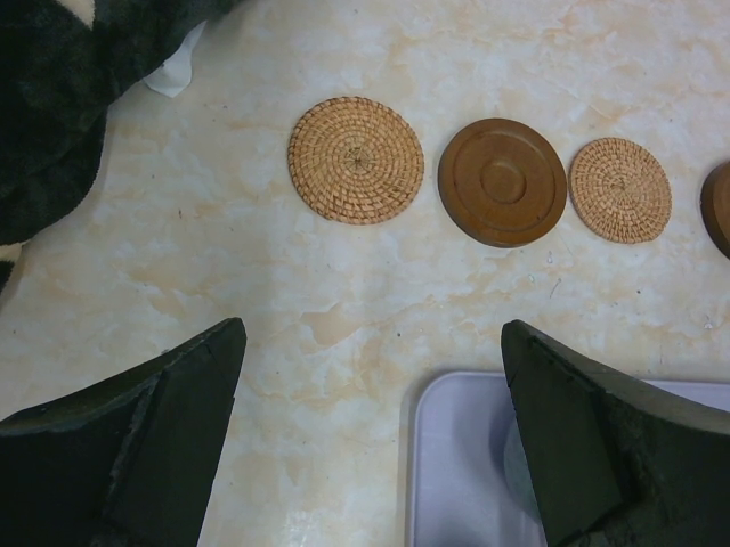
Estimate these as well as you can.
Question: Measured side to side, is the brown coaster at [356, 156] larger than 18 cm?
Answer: no

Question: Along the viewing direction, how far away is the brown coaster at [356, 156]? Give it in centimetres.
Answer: The brown coaster at [356, 156] sits about 34.7 cm away.

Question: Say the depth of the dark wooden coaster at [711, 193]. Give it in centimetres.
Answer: Maybe 39.4 cm.

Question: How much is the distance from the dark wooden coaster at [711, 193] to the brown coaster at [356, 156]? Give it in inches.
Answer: 12.6 in

